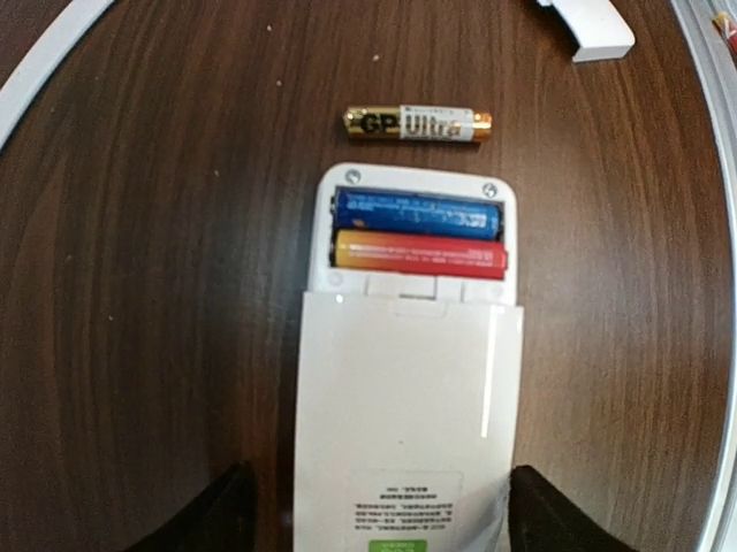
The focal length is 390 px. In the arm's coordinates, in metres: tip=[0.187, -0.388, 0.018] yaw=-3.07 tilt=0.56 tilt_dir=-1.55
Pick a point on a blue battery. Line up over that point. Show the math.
Blue battery: at (359, 209)
Going straight down, the gripper lands at: (383, 488)
Gap right in the image ~ -0.007 m
Gap up in the image ~ 0.072 m
Image right, in the arm's axes = (cos(yaw), sin(yaw)) = (cos(-3.07), sin(-3.07)) = (-0.997, -0.072)
Image up, in the arm's axes = (-sin(yaw), cos(yaw)) = (0.072, -0.997)
Move = gap right * image right + gap up * image up = -0.007 * (-0.997, -0.072) + 0.072 * (0.072, -0.997) = (0.012, -0.071) m
Goal = tip + move = (0.187, -0.388) + (0.012, -0.071) = (0.199, -0.459) m
Length of the move = sqrt(0.012**2 + (-0.071)**2) = 0.072 m
Already lined up (within 0.02 m)? 0.072 >= 0.02, so no
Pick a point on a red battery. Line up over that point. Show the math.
Red battery: at (408, 253)
Going straight down, the gripper lands at: (383, 488)
Gap right in the image ~ 0.005 m
Gap up in the image ~ 0.061 m
Image right, in the arm's axes = (cos(yaw), sin(yaw)) = (cos(-3.07), sin(-3.07)) = (-0.997, -0.072)
Image up, in the arm's axes = (-sin(yaw), cos(yaw)) = (0.072, -0.997)
Move = gap right * image right + gap up * image up = 0.005 * (-0.997, -0.072) + 0.061 * (0.072, -0.997) = (-0.001, -0.061) m
Goal = tip + move = (0.187, -0.388) + (-0.001, -0.061) = (0.186, -0.449) m
Length of the move = sqrt((-0.001)**2 + (-0.061)**2) = 0.061 m
Already lined up (within 0.02 m)? 0.061 >= 0.02, so no
